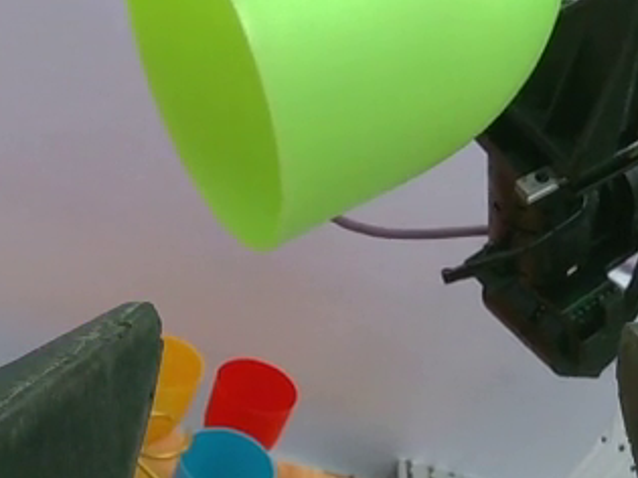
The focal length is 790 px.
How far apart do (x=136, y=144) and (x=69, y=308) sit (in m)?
0.222

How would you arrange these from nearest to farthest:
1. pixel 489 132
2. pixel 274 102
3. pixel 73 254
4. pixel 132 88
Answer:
pixel 274 102 → pixel 489 132 → pixel 132 88 → pixel 73 254

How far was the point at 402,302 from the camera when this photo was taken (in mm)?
917

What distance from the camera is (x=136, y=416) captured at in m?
0.140

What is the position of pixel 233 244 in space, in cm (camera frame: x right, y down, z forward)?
(-9.3, 0.5, 89.5)

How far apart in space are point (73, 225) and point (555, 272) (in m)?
0.627

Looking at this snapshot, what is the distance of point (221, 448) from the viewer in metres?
0.709

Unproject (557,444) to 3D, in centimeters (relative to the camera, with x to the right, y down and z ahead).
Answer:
(30.6, 26.3, 99.2)

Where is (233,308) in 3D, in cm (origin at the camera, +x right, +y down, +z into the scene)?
(-9.7, 8.1, 93.1)

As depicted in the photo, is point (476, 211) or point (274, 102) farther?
point (476, 211)

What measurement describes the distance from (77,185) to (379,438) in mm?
474

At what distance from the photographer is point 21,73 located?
83.0 cm

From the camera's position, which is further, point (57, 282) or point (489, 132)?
point (57, 282)

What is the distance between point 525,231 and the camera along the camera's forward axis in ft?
1.272

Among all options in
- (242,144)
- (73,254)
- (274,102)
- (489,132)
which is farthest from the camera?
(73,254)

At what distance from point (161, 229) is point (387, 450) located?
40.1cm

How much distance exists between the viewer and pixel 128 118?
84.3 cm

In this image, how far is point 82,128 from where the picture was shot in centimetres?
85.0

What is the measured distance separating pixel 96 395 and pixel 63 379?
1.2cm

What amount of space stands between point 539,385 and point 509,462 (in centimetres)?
12.4

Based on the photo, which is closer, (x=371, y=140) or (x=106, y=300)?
(x=371, y=140)

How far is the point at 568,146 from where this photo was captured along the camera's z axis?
31.2cm

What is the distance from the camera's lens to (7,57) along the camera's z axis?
0.824 m
